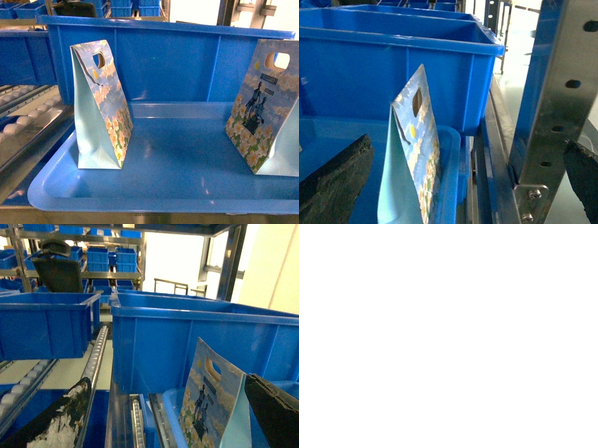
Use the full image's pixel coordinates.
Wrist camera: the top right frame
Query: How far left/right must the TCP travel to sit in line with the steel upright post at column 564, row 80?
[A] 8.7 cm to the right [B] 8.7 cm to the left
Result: [A] 8.7 cm to the right
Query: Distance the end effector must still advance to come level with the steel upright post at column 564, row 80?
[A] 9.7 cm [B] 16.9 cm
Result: [A] 9.7 cm
